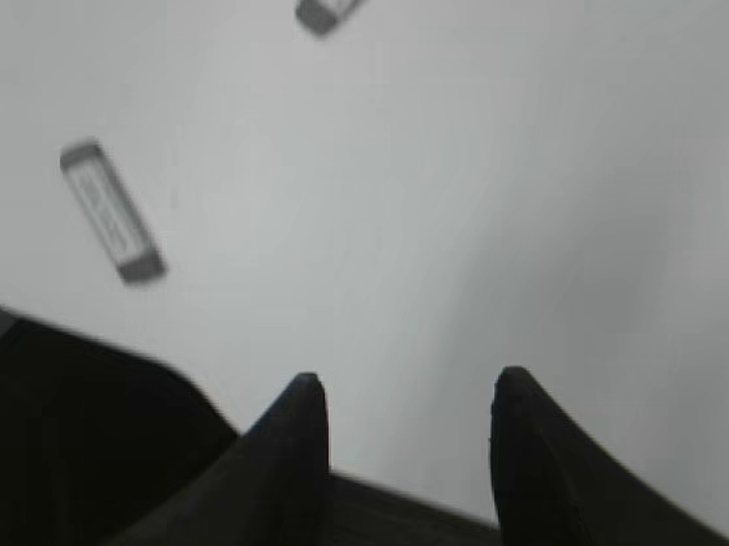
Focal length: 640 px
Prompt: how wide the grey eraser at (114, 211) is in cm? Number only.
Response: 1.8

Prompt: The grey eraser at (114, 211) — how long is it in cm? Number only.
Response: 5.9

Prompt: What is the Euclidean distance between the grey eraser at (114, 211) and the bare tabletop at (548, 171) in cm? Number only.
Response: 17.5

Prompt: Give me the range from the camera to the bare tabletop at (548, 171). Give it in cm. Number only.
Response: 27.0

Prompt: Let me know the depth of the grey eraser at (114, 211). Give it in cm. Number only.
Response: 25.1

